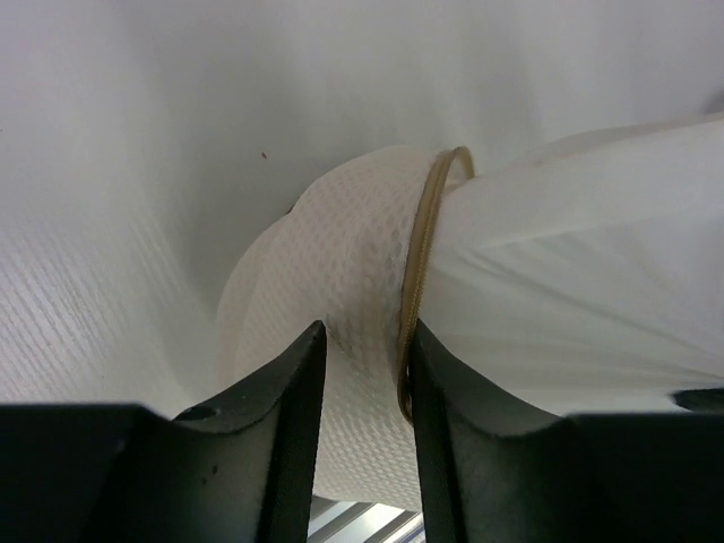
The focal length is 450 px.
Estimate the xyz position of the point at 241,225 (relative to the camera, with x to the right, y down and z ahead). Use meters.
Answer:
(-0.071, -0.027, 0.249)

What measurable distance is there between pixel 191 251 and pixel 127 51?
0.103 metres

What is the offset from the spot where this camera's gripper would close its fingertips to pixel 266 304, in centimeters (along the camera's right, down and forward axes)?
(-3.7, -0.7, 1.7)

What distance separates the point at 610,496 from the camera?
0.031 metres

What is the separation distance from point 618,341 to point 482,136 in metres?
0.238

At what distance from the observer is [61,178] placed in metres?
0.209

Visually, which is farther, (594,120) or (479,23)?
(594,120)

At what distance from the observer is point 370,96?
0.915 ft

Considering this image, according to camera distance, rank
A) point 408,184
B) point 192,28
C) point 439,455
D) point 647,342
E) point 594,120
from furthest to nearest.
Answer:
1. point 594,120
2. point 192,28
3. point 408,184
4. point 647,342
5. point 439,455

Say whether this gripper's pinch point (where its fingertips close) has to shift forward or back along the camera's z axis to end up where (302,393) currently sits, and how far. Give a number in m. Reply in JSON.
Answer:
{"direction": "back", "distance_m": 0.051}

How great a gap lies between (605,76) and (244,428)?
1.414 ft

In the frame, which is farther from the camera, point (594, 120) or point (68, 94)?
point (594, 120)

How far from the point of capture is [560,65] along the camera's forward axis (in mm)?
353

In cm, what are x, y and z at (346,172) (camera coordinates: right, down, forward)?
(-0.8, -3.9, 17.2)

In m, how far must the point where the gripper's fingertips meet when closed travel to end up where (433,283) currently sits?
0.032

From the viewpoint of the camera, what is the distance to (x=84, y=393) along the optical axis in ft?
0.723

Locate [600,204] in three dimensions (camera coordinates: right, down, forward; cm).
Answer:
(5.9, -1.7, 11.1)

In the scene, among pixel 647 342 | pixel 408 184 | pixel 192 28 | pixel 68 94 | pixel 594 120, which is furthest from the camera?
pixel 594 120

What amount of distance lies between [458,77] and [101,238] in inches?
9.70

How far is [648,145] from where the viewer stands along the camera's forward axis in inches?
4.36

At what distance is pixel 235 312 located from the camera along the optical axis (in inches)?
9.27

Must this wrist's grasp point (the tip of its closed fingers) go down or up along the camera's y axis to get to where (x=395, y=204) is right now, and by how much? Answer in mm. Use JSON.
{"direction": "up", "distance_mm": 40}

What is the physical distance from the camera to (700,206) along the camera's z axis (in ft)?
0.336

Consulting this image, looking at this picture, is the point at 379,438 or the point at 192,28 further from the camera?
the point at 192,28

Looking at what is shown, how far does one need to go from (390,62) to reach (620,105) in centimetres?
23.5

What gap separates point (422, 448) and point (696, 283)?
7.7 cm

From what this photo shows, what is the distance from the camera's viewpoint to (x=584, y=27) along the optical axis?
362 millimetres
